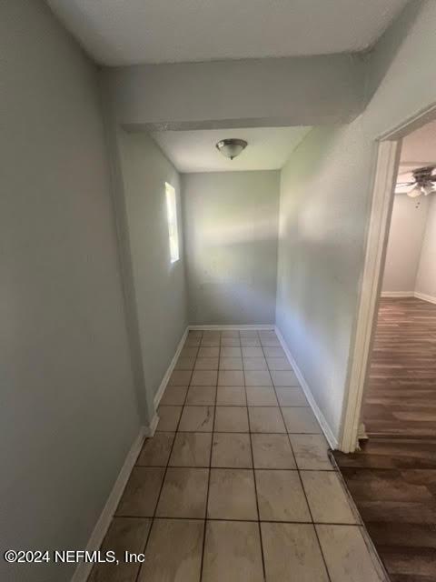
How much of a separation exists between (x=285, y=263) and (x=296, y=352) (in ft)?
3.52

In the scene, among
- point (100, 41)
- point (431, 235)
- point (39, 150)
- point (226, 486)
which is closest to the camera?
point (39, 150)

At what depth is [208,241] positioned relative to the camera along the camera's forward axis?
3244mm

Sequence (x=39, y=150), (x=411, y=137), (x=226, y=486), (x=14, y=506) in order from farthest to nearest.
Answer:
(x=411, y=137), (x=226, y=486), (x=39, y=150), (x=14, y=506)

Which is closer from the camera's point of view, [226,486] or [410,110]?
[410,110]

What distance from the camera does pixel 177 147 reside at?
85.1 inches

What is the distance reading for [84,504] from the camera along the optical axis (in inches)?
39.8

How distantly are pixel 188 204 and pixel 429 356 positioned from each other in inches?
136

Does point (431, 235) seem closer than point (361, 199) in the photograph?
No

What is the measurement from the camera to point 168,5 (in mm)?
841

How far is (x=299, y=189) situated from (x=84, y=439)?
2468mm

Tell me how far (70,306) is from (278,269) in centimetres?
275

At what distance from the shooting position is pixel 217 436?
1658 mm

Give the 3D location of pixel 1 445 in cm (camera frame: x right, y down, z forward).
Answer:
(-62, 44, 65)

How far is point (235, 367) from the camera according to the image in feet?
8.28

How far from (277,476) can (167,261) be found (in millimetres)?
1959

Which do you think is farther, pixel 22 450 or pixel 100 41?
pixel 100 41

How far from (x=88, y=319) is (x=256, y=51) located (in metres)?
1.50

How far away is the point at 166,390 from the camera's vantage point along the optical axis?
2.18 metres

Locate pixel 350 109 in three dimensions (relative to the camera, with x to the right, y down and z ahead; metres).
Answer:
(0.68, -0.93, 1.18)

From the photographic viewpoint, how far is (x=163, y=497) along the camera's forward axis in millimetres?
1280

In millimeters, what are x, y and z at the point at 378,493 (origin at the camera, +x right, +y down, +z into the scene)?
(884, 1115, 1263)

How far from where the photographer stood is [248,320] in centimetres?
349
